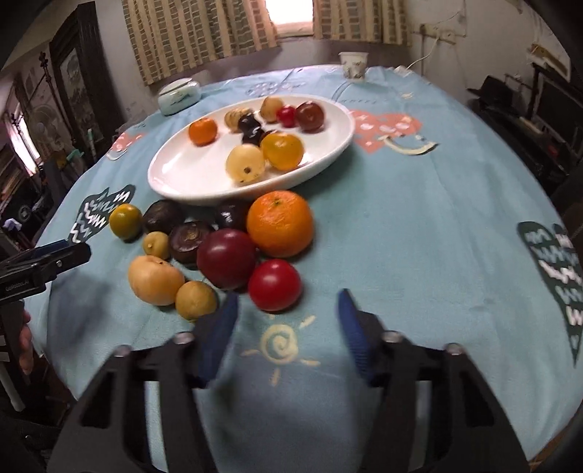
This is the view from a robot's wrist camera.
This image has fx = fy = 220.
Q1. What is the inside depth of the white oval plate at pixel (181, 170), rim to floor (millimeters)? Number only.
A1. 30

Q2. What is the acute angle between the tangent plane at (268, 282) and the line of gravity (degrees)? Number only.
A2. 70

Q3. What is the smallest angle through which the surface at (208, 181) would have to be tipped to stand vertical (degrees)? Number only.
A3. 89

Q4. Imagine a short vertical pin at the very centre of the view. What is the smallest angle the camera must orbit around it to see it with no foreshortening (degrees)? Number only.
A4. 51

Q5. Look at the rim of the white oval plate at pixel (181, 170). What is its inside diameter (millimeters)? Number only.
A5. 247

